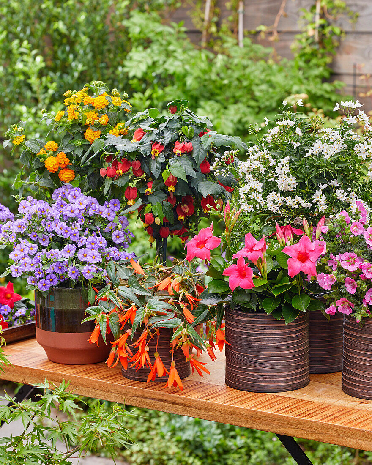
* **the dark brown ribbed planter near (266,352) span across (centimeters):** 16
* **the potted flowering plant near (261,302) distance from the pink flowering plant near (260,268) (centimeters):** 6
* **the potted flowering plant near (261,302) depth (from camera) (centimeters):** 132
